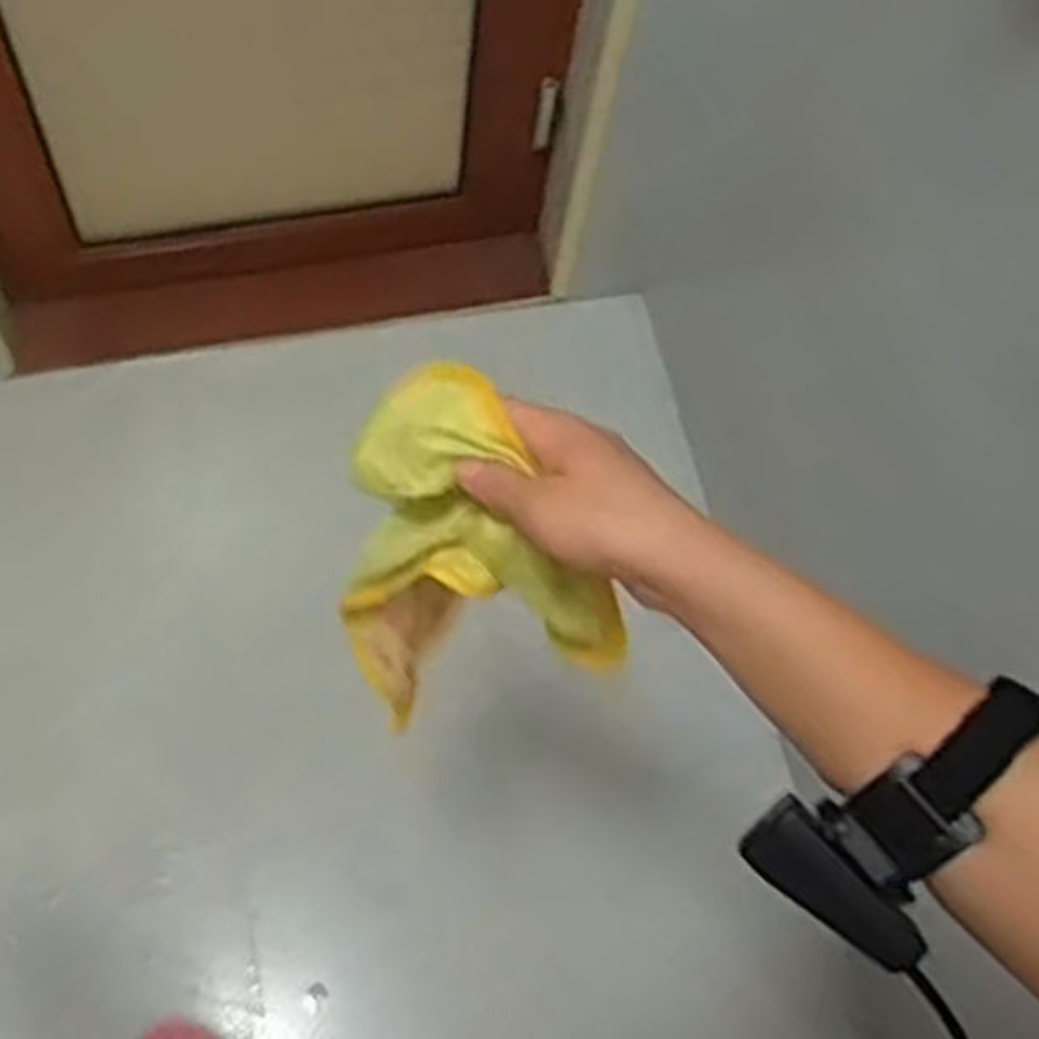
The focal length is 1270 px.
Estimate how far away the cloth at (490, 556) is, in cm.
61.8
